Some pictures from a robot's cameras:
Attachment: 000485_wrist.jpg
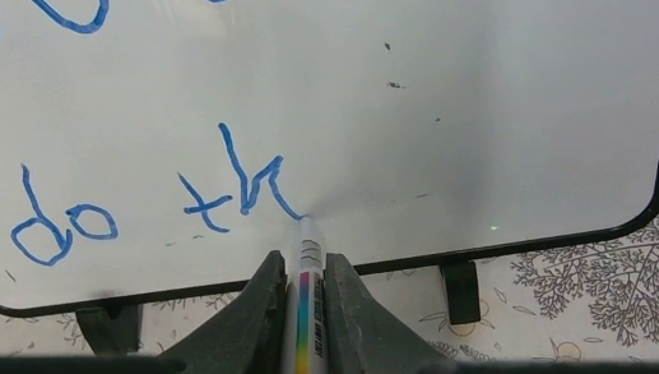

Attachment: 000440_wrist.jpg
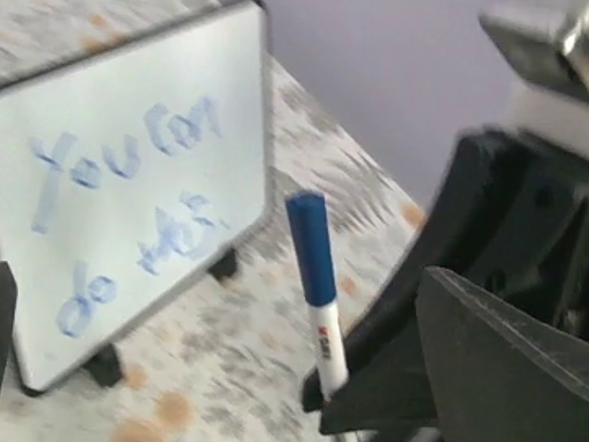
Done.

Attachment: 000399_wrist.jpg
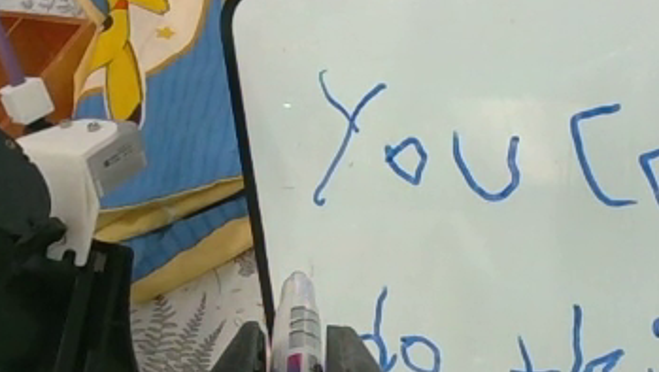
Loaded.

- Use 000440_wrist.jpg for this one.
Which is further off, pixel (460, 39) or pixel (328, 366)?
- pixel (460, 39)
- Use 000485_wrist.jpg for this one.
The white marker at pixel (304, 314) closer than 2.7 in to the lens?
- no
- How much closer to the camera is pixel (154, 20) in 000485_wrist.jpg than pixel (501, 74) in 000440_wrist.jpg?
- 25.6 in
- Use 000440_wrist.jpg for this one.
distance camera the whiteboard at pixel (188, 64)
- about 19.8 in
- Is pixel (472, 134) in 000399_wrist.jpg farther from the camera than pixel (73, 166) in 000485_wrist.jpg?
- yes
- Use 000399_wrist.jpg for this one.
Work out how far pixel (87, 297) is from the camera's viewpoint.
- about 14.6 in
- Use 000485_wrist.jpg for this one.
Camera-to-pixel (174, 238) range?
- about 9.0 in
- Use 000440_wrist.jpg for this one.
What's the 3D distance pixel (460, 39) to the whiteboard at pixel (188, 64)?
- about 17.4 in
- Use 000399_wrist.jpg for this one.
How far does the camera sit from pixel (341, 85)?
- about 13.1 in
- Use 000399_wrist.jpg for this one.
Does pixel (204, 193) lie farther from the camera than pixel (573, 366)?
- yes
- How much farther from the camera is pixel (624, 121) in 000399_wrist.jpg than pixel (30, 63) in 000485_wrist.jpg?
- 3.9 in
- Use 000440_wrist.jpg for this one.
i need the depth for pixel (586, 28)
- about 8.8 in
